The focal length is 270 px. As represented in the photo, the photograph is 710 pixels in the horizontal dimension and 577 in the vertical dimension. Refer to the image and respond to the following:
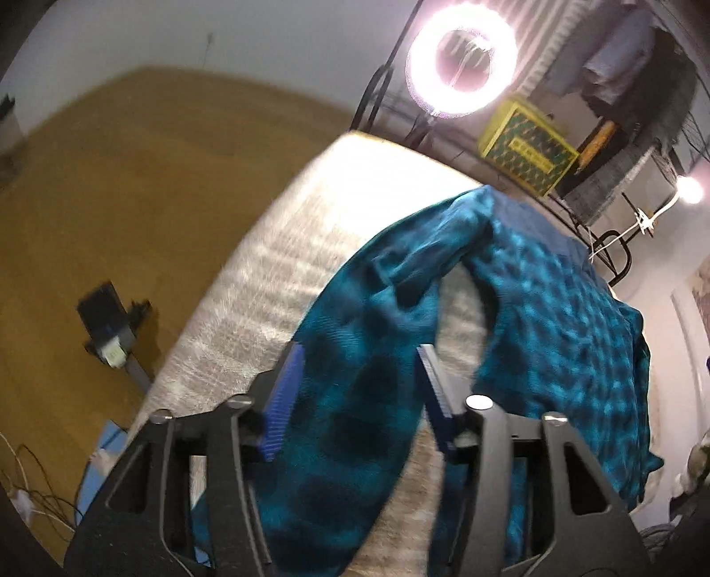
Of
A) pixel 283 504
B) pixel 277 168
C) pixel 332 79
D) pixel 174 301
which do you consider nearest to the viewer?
pixel 283 504

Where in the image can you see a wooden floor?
[111, 178]

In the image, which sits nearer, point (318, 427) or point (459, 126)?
point (318, 427)

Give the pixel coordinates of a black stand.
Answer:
(111, 328)

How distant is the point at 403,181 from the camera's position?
42.7cm

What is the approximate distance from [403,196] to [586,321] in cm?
38.2

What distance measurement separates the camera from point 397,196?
394mm

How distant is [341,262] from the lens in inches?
11.40

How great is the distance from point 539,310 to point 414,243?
0.204m

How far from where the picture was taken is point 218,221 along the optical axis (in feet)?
2.232

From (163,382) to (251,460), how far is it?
0.183 m

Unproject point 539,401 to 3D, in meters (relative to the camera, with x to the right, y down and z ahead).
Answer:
(0.199, 0.132, 0.225)

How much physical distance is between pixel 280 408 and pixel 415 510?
6.27 inches

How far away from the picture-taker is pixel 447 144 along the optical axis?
94.6 centimetres

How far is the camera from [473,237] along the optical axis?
0.314 metres

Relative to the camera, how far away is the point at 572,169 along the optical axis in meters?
0.796

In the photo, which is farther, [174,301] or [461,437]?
[174,301]

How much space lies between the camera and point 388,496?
14.7cm

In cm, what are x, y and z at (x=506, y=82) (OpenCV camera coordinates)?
(34.8, -46.0, 43.2)
